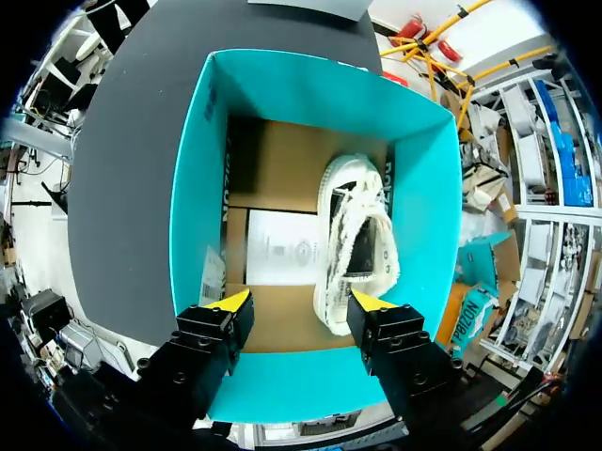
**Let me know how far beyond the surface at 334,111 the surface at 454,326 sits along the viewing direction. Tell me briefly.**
Just about 549 mm.

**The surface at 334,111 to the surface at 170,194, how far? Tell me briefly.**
268 mm or so.

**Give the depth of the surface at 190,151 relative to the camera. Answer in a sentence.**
I'd say 134 mm.

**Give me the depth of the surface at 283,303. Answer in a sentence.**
I'd estimate 298 mm.

